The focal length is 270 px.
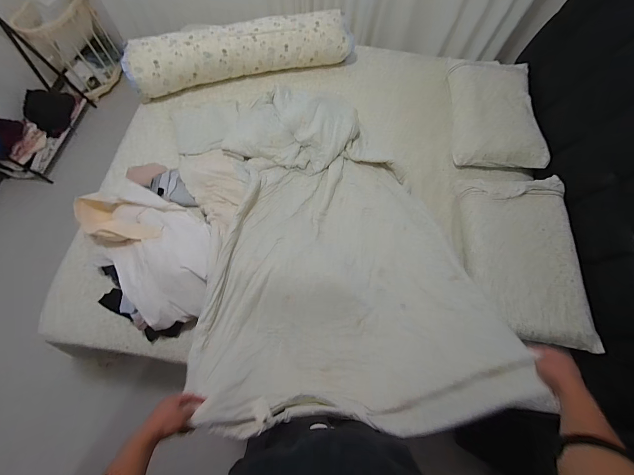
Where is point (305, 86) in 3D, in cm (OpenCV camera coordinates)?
(-6.4, -82.9, 148.8)

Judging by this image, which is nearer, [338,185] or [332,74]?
[338,185]

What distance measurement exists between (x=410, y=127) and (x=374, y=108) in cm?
22.1

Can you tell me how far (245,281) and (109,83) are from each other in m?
2.076

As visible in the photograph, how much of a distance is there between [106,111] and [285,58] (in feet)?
4.950

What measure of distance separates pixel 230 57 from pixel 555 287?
1.695 metres

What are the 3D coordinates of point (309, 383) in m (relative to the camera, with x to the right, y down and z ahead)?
(-0.026, 0.493, 0.920)

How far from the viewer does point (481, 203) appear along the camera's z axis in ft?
3.772

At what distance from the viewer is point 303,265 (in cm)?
102.8

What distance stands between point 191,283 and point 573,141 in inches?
66.19

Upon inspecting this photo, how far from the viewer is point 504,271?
40.59 inches

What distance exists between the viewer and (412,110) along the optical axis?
1.490m

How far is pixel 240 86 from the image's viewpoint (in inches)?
57.68

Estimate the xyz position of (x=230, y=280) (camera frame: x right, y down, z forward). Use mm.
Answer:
(-304, 151, 949)

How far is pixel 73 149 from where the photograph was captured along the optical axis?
73.15 inches

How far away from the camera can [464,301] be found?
0.933 m

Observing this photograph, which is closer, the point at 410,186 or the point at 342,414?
the point at 342,414

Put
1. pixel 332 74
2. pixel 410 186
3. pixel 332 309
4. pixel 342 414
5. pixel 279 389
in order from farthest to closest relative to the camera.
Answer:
pixel 332 74 → pixel 410 186 → pixel 332 309 → pixel 279 389 → pixel 342 414

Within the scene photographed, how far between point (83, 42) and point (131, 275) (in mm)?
1894

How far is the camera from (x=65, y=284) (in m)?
1.049

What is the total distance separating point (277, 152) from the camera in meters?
1.252

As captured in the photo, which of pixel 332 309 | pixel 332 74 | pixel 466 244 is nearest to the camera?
pixel 332 309

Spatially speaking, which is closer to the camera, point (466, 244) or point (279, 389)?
point (279, 389)
